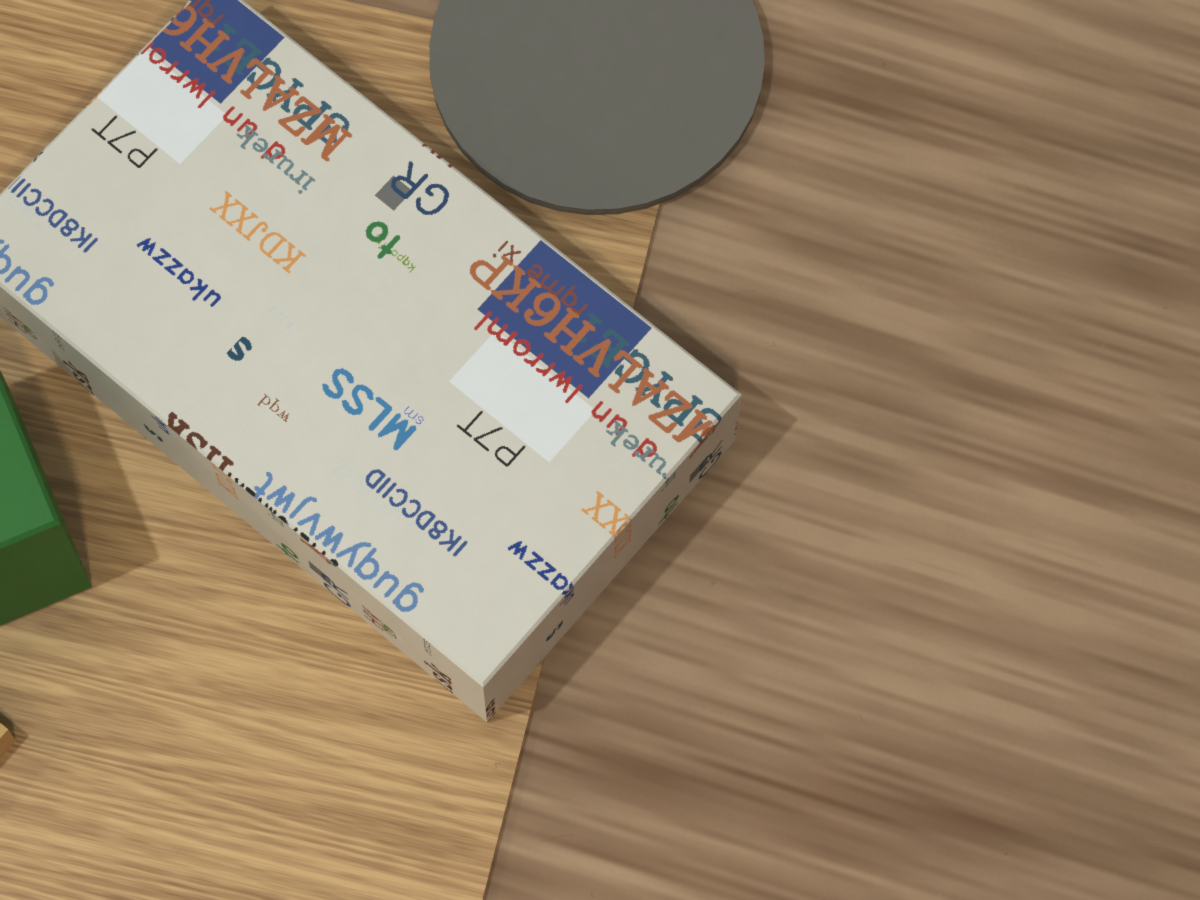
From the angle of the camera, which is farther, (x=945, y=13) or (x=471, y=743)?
(x=945, y=13)

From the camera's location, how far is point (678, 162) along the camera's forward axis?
0.891 meters

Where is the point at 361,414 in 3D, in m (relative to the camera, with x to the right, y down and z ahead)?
(-0.059, -0.009, 0.833)

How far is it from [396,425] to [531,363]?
3.7cm

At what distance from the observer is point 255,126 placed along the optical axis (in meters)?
0.857

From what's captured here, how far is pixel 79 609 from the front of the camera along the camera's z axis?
2.805 feet

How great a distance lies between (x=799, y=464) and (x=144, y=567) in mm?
171

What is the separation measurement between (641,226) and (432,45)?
2.98 inches

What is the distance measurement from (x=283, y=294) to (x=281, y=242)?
1.4 cm

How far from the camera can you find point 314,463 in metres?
0.829

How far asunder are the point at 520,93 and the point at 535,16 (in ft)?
0.076

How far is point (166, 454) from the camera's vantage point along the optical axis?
866 millimetres

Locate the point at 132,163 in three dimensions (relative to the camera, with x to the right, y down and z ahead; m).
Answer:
(-0.119, -0.073, 0.854)

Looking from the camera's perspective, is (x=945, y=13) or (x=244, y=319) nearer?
(x=244, y=319)

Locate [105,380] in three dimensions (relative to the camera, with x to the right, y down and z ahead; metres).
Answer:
(-0.125, -0.018, 0.844)

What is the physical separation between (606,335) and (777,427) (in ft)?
0.199

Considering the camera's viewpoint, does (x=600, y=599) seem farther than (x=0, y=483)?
Yes

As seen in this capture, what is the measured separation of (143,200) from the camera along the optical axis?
85.1 cm

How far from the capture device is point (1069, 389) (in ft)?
2.881

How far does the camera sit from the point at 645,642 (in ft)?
2.807

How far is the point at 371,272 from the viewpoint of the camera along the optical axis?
0.845 meters
